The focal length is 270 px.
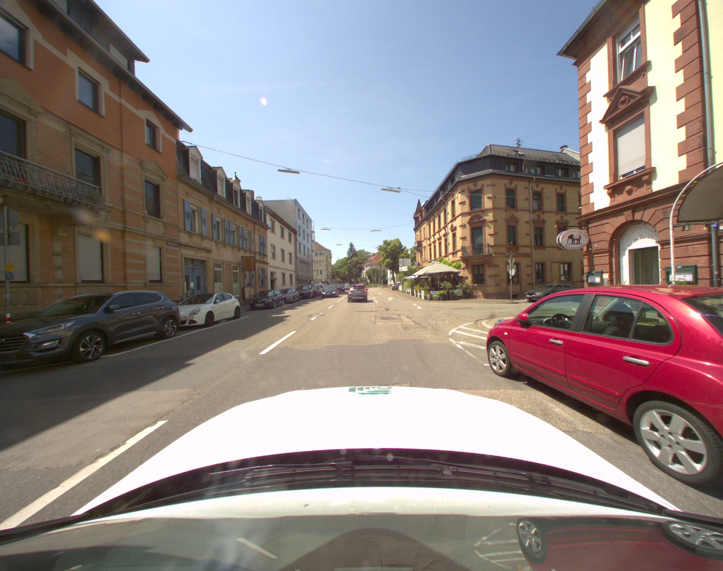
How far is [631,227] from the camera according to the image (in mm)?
9621

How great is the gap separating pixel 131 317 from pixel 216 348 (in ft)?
9.25

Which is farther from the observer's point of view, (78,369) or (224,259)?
(224,259)

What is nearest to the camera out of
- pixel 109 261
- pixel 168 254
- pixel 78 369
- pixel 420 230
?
pixel 78 369

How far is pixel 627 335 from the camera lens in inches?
116

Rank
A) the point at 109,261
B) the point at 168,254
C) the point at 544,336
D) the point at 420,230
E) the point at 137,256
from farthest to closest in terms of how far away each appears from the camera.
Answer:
1. the point at 420,230
2. the point at 168,254
3. the point at 137,256
4. the point at 109,261
5. the point at 544,336

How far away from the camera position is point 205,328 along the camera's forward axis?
36.3ft

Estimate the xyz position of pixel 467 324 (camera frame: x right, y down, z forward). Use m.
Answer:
(3.78, 1.51, 10.10)

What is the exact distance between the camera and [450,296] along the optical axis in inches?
978

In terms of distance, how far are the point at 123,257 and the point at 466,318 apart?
15.5 m

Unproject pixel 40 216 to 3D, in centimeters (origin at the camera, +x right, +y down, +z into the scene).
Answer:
(-1070, -217, 888)

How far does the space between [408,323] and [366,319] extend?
2097mm

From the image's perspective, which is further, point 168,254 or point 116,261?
point 168,254

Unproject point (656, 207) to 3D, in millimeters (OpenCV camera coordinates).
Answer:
(9076, -2363, 8470)

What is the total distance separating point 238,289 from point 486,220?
2264 cm

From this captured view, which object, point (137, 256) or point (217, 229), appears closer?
point (137, 256)

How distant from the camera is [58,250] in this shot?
9375 millimetres

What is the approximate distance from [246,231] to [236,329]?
56.0 ft

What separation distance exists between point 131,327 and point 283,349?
4685 mm

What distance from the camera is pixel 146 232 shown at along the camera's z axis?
512 inches

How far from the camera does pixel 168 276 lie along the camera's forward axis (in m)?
14.5

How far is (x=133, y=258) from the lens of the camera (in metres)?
12.3

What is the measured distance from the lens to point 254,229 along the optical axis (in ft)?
86.7
